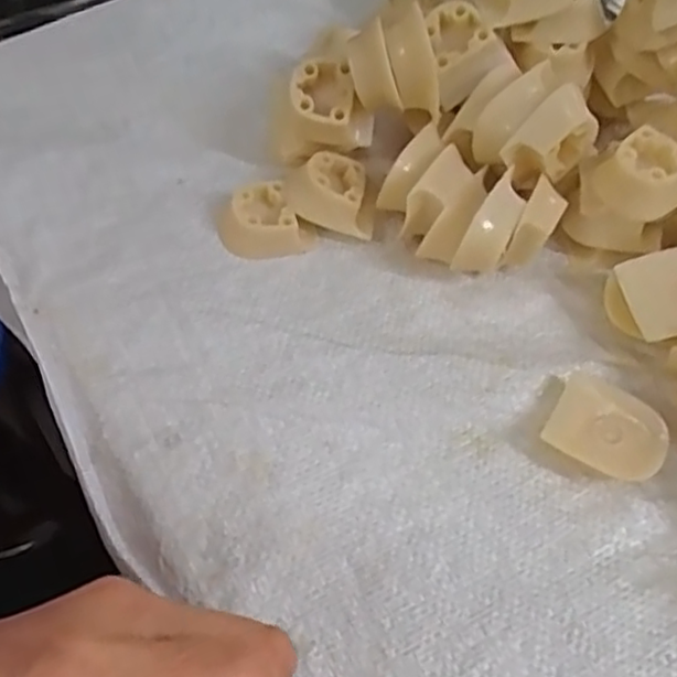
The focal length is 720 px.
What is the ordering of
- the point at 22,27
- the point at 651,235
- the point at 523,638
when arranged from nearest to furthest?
1. the point at 523,638
2. the point at 651,235
3. the point at 22,27

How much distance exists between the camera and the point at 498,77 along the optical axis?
1.100 feet

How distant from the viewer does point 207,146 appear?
1.286ft

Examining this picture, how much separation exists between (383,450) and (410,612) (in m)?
0.067

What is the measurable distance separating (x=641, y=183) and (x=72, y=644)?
0.918 ft

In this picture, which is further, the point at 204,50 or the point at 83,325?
the point at 204,50

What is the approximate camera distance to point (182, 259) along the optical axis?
0.346 m

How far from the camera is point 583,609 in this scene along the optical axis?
0.278 metres

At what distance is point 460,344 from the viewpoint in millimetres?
332

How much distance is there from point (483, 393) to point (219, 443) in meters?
0.117

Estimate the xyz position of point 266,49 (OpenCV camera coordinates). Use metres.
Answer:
(-0.041, -0.165, 0.418)

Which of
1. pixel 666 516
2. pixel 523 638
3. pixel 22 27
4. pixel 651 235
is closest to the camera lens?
pixel 523 638

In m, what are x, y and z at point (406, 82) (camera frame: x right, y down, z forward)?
(0.030, -0.115, 0.327)

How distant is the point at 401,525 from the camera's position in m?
0.289

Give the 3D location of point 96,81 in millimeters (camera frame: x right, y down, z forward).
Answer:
(-131, -139, 394)

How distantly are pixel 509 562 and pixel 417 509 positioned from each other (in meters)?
0.042

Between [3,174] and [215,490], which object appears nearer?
[215,490]

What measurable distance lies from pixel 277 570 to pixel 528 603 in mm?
99

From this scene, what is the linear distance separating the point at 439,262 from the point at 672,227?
116 millimetres

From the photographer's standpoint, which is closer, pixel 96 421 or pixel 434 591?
pixel 434 591

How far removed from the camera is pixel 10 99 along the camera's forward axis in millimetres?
380

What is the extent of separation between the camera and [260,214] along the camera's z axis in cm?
35.6

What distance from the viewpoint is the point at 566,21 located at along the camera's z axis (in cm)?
35.0
